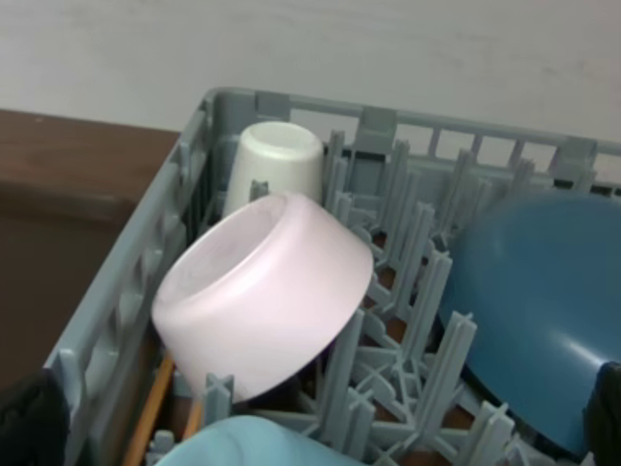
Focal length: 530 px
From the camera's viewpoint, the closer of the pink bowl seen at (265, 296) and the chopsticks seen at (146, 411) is the pink bowl.
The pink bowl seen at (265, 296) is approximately 10.3cm in width.
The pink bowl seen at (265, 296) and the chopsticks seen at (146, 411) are 9.4cm apart.
